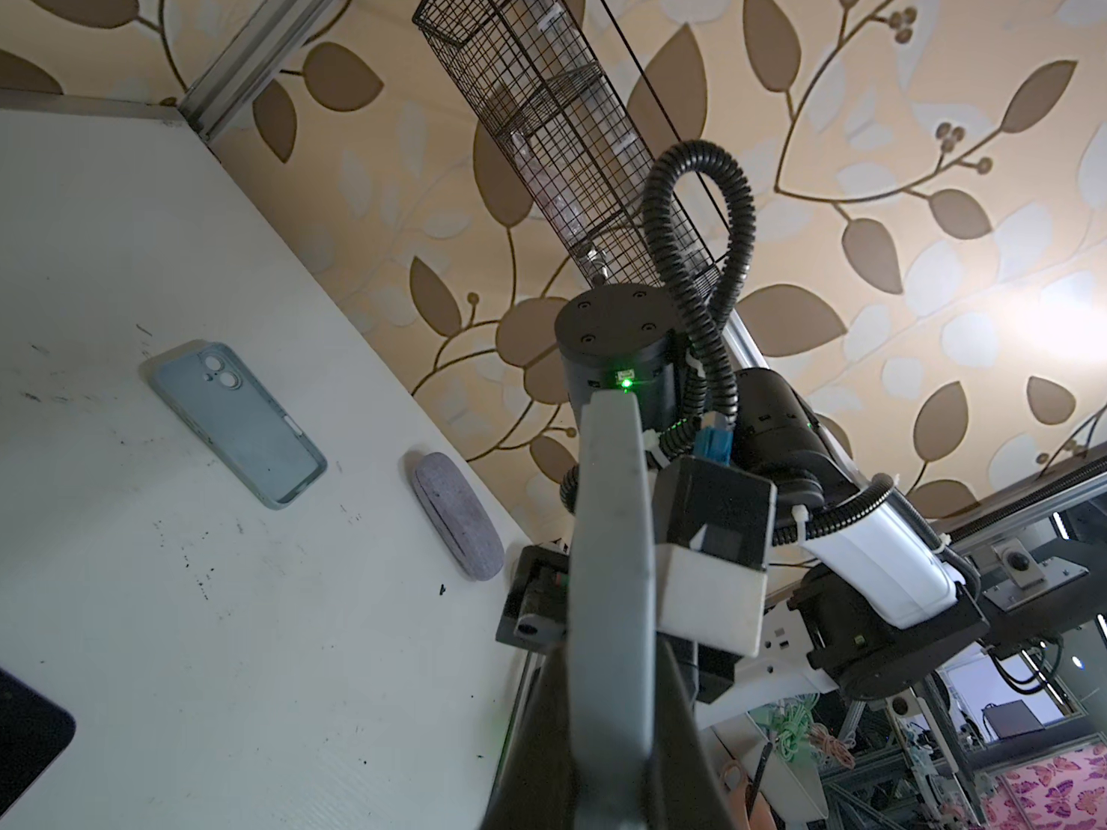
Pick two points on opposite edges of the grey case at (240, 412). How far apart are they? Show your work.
Physical size ≈ 7.0 cm
Edge pixels: (208, 444), (265, 390)
Apparent size = √((265 - 208)² + (444 - 390)²) = 79 px
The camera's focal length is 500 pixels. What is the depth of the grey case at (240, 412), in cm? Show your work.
Distance from the camera = focal length × physical size / apparent size = 500 × 7.0 / 79 = 44.3 cm
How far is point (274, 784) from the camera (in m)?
0.350
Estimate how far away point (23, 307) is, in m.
0.363
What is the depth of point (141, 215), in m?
0.477
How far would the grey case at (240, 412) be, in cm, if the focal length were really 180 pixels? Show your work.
Distance from the camera = focal length × physical size / apparent size = 180 × 7.0 / 79 = 15.9 cm
